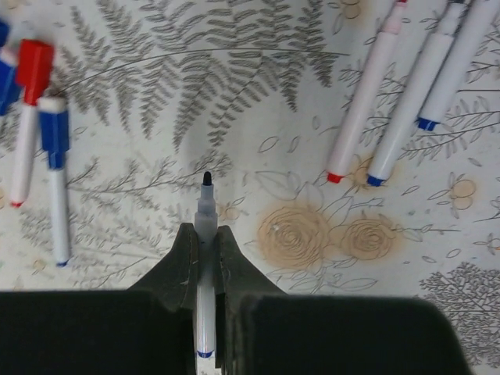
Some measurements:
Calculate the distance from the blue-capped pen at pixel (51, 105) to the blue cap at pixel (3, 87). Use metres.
roughly 0.029 m

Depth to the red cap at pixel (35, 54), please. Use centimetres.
roughly 17.4 cm

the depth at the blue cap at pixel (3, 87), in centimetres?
roughly 18.5 cm

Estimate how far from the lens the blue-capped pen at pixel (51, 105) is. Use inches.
roughly 7.3 in

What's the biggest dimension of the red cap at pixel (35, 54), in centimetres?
roughly 3.4 cm

